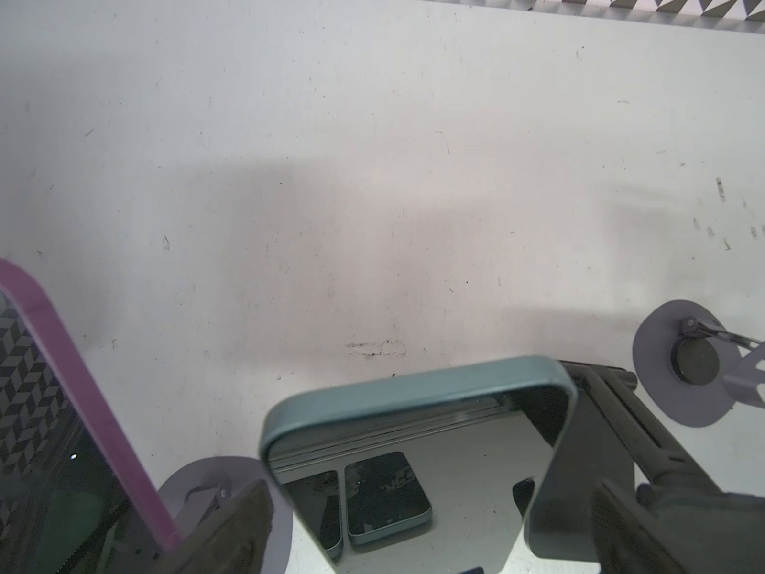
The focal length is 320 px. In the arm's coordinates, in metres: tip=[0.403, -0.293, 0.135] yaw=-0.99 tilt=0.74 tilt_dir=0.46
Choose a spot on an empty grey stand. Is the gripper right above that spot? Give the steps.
Empty grey stand: pixel (683, 367)
Going straight down, the gripper lands at: (397, 447)
Gap right in the image ≈ 0.206 m
Gap up in the image ≈ 0.050 m
Image right, in the arm's axes = (cos(yaw), sin(yaw)) = (cos(-0.99), sin(-0.99)) = (0.549, -0.836)
Image up, in the arm's axes = (-sin(yaw), cos(yaw)) = (0.836, 0.549)
Move = gap right * image right + gap up * image up = 0.206 * (0.549, -0.836) + 0.050 * (0.836, 0.549) = (0.155, -0.145) m
Target = tip + move = (0.403, -0.293) + (0.155, -0.145) = (0.558, -0.438) m
Distance to move = sqrt(0.155^2 + (-0.145)^2) = 0.212 m
Lined up (within 0.02 m)? 0.212 >= 0.02, so no
